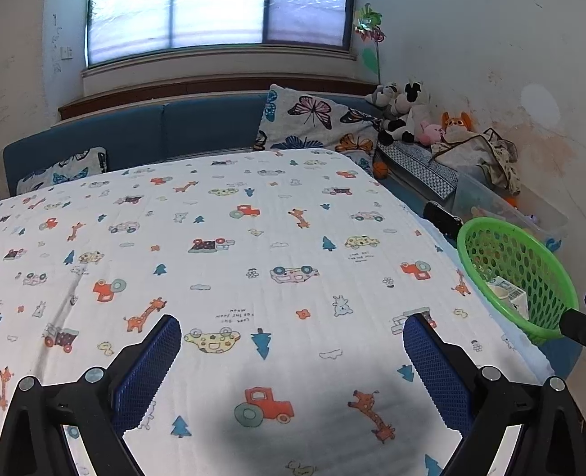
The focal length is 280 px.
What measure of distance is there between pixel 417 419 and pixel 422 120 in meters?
1.36

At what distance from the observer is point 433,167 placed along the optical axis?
1061 mm

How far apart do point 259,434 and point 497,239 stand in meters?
0.53

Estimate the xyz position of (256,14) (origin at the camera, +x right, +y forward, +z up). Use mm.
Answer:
(-258, 1520, 1627)

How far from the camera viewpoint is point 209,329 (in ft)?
0.79

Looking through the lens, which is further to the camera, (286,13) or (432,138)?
(286,13)

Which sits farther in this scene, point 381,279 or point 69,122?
point 69,122

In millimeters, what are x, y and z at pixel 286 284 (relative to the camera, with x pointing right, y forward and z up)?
(-7, 294, -50)

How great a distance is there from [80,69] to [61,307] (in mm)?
2038

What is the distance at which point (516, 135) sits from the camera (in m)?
0.78

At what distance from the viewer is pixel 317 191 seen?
476mm

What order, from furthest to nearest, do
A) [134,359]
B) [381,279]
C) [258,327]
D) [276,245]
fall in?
[276,245]
[381,279]
[258,327]
[134,359]

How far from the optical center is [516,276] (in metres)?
0.43

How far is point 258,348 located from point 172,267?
5.79 inches

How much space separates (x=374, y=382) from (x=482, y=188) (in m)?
0.81

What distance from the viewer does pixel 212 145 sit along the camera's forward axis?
122.1cm

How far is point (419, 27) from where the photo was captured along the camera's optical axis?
109.4 centimetres

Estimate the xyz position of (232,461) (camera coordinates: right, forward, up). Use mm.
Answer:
(-42, 145, -157)

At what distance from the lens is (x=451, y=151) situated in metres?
1.01

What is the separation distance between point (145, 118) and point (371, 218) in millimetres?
1180

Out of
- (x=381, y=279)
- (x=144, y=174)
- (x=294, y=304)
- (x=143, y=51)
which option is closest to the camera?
(x=294, y=304)

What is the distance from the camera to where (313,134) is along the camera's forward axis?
1198 mm

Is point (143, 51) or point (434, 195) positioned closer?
point (434, 195)
